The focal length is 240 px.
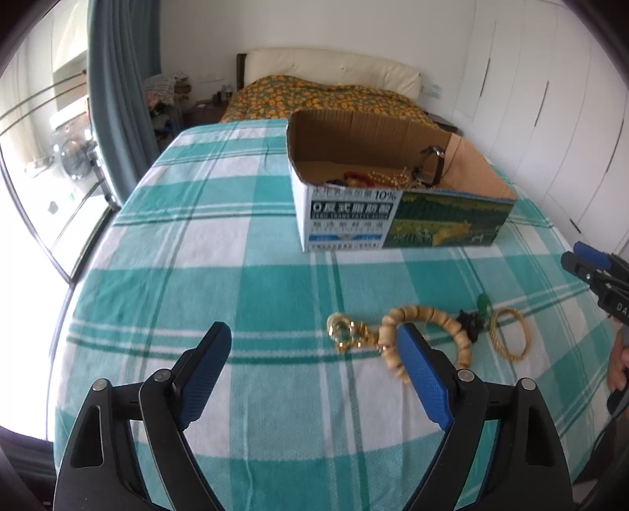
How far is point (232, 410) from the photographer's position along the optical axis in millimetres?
144

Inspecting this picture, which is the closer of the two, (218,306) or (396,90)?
(218,306)

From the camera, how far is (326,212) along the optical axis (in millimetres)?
214

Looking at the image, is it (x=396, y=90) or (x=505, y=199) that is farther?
(x=396, y=90)

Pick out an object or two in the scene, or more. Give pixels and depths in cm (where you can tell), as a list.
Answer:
- box (393, 219): 22.6 cm
- bead bracelet (432, 318)
- checked cloth (274, 275): 22.8 cm
- dark tassel (469, 322): 19.2 cm

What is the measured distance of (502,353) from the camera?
0.577ft

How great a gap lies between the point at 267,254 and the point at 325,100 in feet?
6.09

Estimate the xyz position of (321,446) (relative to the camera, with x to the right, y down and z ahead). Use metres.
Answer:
(0.006, 0.129, 0.132)

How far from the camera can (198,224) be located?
0.877 feet

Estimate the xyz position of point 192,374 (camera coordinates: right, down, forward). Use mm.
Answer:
(-43, 41, 73)

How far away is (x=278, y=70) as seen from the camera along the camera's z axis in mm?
1603

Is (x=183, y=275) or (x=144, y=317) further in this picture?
(x=183, y=275)

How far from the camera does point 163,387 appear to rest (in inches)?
2.45

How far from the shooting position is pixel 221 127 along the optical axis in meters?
0.51

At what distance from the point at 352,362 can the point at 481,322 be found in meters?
0.14

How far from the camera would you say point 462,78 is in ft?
5.81

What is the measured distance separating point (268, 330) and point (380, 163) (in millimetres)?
332

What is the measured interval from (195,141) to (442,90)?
279.2 cm
